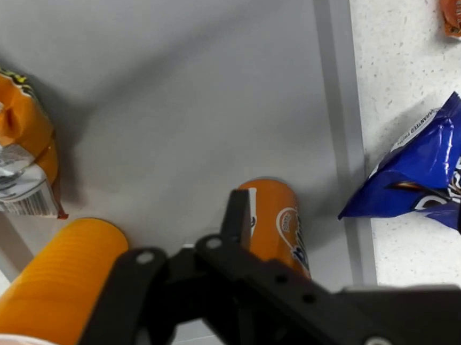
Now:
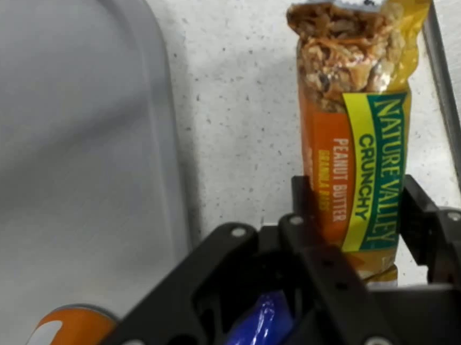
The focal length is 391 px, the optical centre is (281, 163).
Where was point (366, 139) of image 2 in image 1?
out of view
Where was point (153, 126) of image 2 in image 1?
[327, 6]
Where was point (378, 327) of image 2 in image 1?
on the gripper
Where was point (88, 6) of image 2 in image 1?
out of view
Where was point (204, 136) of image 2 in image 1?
[369, 8]
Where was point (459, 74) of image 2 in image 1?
out of view
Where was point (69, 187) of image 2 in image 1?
[257, 78]
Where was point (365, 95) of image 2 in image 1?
out of view
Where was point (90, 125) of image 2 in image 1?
[274, 16]
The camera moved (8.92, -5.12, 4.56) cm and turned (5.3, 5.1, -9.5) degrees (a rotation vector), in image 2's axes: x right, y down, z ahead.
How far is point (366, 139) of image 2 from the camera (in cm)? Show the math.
Match in image 1: out of view, so can't triangulate
Depth by eye ≈ 13.8 cm
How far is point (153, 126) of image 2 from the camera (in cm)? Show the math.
Match in image 1: (327, 6)
Lens distortion: small
Without the rotation = (327, 6) rotated by (-5.3, -5.1, 9.5) degrees = (313, 54)
Shift in x = 313 − 153 = 160 px
Pixels from centre = 313 − 281 = 32 px
Depth = (focal length × move right − pixels from centre × move ahead) ÷ shift = (391 × 8.92 − 32 × 4.56) ÷ 160 = (3487.72 − 145.92) ÷ 160 = 3341.8 ÷ 160 = 20.9 cm
